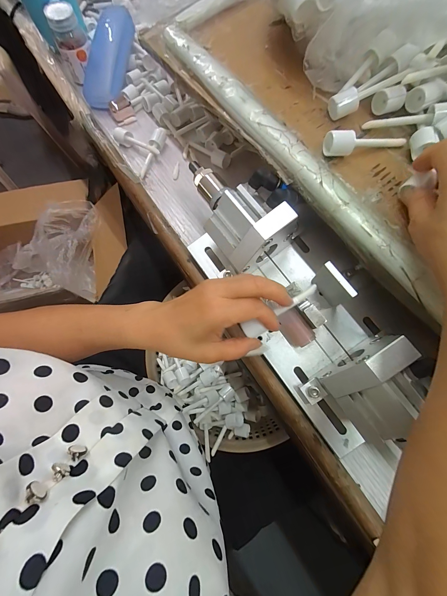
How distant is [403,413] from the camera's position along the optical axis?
0.20 metres

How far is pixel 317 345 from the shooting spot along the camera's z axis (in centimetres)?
27.5

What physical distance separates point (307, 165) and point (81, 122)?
37.4 cm

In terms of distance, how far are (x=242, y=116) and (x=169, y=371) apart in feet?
1.20

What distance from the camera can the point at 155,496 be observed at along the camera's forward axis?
0.17 m

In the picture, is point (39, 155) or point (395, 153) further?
point (39, 155)

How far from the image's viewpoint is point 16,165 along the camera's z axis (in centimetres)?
146.7

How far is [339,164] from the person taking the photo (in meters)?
0.25

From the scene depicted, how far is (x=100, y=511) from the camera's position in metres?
0.14

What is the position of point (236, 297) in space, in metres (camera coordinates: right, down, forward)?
(0.010, 0.000, 0.206)

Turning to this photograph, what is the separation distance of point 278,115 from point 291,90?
3.8 cm

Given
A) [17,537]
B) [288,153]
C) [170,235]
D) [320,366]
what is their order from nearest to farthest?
[17,537] < [288,153] < [320,366] < [170,235]

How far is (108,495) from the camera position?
146 mm

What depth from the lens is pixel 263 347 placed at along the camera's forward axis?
27.6 cm

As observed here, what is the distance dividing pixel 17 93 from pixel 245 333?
1326 millimetres

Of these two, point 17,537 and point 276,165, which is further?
point 276,165

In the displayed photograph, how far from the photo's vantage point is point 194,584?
138 mm

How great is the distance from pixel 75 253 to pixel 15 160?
1.29 m

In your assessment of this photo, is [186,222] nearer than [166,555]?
No

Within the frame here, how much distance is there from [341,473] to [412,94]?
1.210 feet

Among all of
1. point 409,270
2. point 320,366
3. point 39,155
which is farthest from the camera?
point 39,155

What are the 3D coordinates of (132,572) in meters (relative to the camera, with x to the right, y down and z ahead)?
(-0.048, 0.144, 0.135)

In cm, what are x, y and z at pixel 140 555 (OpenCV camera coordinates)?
(-4.5, 14.1, 14.1)
